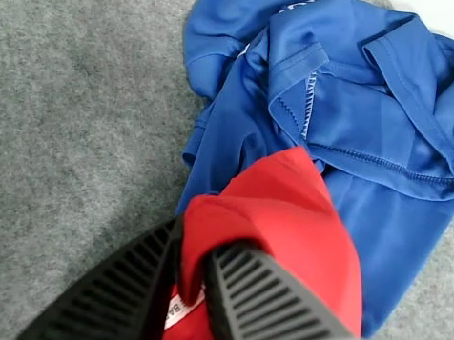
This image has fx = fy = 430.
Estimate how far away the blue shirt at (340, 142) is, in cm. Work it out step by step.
True size ≈ 21.5 cm
Endpoints: (184, 37), (452, 217)
Size in the image = sqrt((452 - 184)^2 + (217 - 37)^2) = 323 px
Distance = focal length * true size / size in the image = 430 * 21.5 / 323 = 28.6 cm
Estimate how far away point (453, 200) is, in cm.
29.8
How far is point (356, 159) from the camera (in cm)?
27.5
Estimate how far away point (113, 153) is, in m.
0.23
